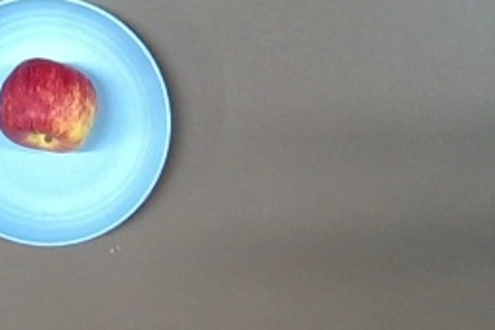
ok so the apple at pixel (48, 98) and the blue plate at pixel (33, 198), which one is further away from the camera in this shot blue plate
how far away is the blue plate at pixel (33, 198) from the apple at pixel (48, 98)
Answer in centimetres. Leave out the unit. 11.5
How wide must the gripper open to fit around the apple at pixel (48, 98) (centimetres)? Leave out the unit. 6.9
